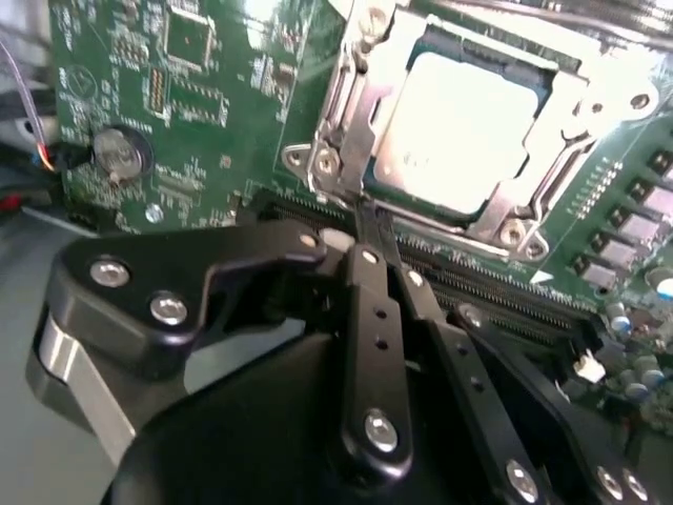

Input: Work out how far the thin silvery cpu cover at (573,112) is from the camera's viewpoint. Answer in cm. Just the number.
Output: 12.3
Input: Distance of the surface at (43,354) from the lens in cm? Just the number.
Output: 7.6
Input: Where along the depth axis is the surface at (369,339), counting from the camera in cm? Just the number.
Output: 8.4
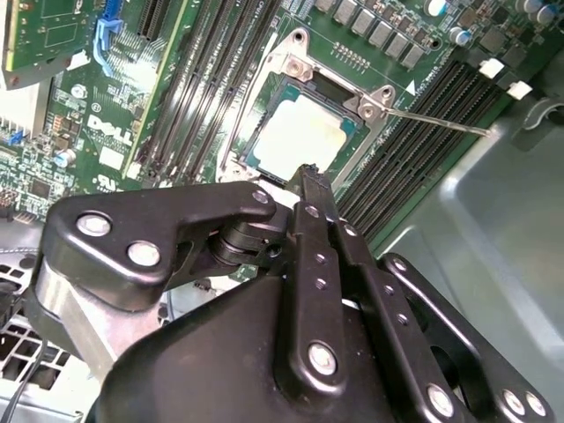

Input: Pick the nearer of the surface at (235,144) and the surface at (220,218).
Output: surface at (220,218)
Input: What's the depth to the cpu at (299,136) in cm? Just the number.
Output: 19.6
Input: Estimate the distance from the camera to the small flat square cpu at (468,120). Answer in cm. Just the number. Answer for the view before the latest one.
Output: 12.6
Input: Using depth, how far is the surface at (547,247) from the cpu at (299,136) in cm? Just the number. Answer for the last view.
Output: 12.8
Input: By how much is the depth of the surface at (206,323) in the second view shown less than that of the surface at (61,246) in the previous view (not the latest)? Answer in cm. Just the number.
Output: 10.7
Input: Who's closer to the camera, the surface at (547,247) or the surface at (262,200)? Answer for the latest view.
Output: surface at (262,200)
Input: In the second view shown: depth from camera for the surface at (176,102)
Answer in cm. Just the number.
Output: 19.1
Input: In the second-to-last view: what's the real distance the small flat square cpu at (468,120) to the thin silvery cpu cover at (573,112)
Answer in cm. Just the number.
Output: 3.1
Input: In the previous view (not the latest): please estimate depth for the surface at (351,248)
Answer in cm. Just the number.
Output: 12.4
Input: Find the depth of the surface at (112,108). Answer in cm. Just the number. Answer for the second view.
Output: 19.8
